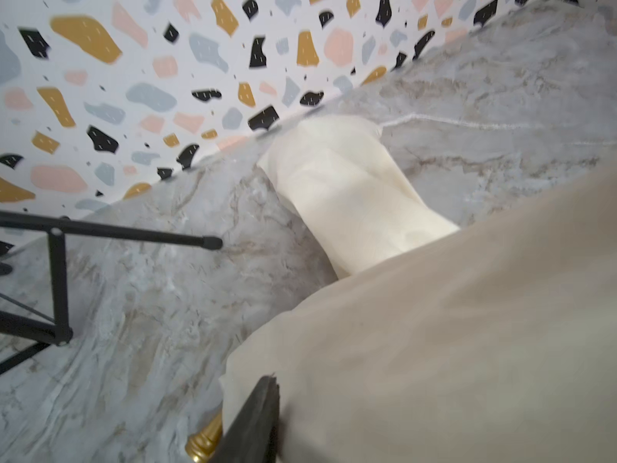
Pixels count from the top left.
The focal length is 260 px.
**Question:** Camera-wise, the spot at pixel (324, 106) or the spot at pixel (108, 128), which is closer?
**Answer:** the spot at pixel (108, 128)

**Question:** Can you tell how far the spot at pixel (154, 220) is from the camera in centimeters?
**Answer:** 41.6 cm

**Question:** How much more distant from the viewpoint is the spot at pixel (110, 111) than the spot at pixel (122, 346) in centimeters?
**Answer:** 5.7 cm

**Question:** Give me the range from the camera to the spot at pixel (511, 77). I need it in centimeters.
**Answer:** 41.2 cm

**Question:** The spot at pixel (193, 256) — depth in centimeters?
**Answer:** 36.3 cm

